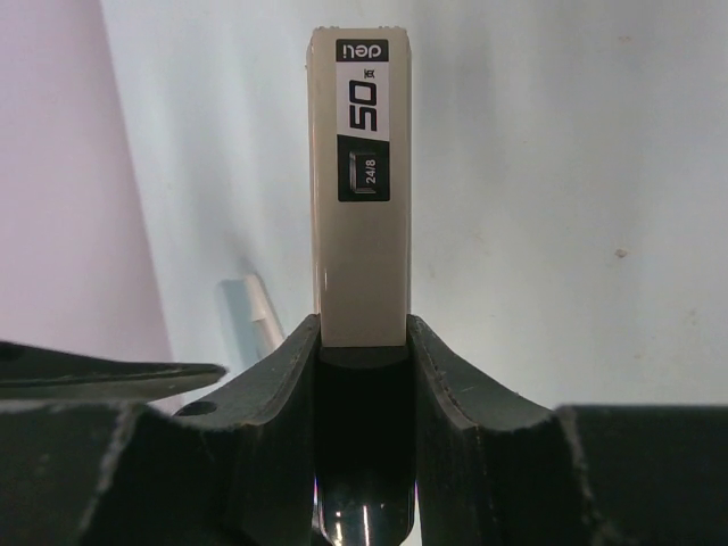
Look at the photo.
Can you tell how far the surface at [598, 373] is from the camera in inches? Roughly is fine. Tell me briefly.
8 inches or so.
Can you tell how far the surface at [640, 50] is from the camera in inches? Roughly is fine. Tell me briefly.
7 inches or so.
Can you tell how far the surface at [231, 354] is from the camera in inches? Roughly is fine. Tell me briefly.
19 inches or so.
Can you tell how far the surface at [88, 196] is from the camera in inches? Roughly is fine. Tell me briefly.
23 inches or so.
